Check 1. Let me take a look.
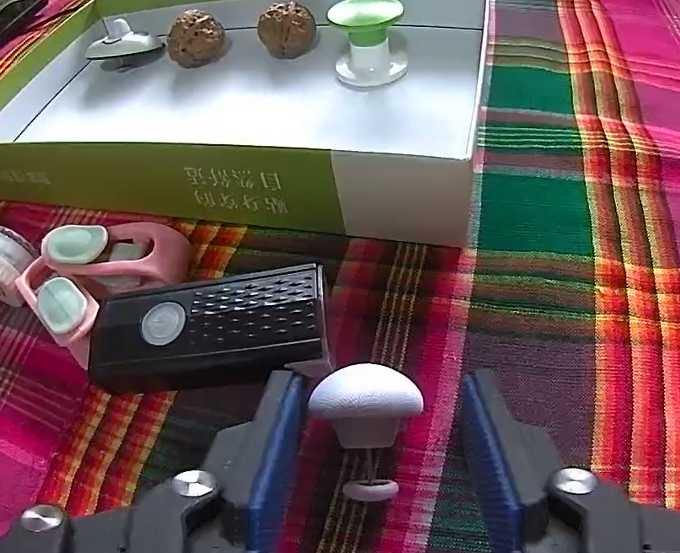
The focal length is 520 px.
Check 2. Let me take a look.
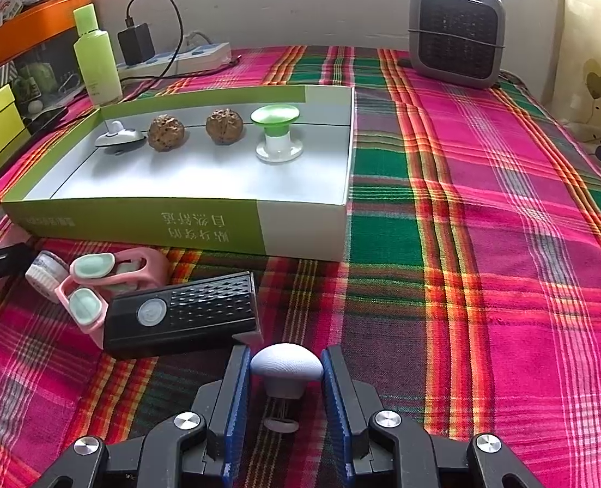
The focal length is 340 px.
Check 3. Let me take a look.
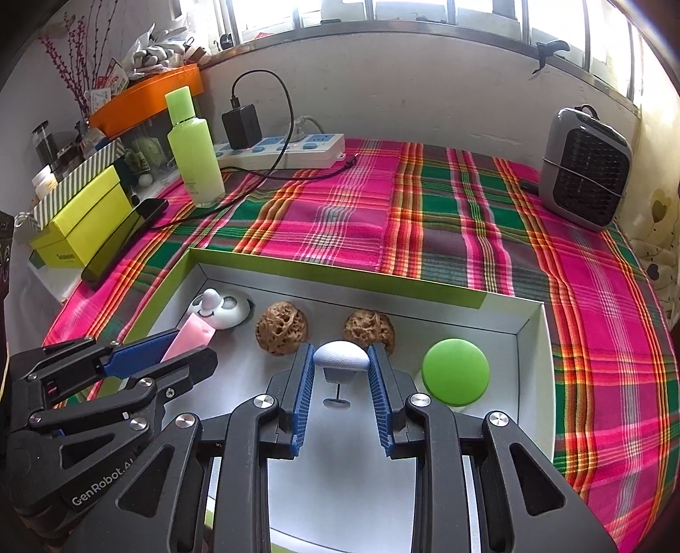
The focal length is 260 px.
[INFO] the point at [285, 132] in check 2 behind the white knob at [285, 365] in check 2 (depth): 11.3 centimetres
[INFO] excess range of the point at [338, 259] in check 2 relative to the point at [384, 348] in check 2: 3.0 centimetres
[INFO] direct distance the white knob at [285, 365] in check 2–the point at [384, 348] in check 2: 4.6 centimetres
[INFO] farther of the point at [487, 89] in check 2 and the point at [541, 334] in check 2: The point at [487, 89] in check 2
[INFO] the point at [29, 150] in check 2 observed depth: 32.3 centimetres
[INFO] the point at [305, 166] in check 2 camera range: 22.0 centimetres
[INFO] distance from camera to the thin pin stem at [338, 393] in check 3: 13.1 centimetres
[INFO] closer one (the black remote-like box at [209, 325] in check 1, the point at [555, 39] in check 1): The black remote-like box at [209, 325] in check 1
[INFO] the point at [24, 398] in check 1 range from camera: 14.5 centimetres
